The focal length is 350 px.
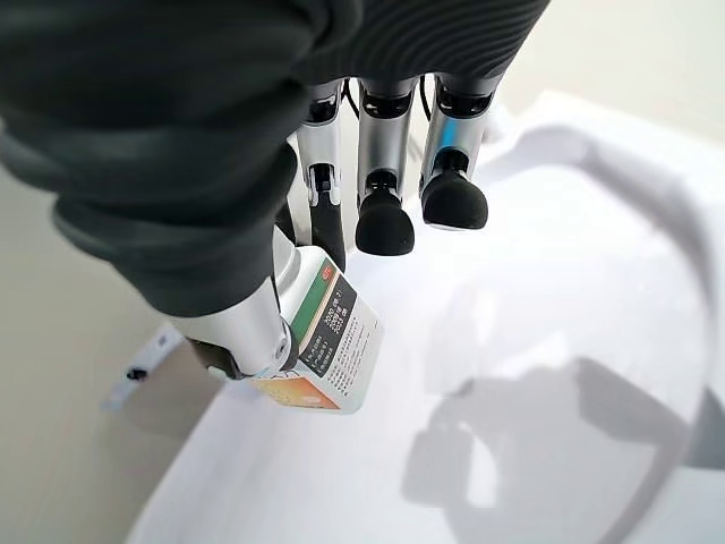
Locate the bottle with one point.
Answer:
(323, 346)

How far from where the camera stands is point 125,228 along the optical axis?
0.05 meters
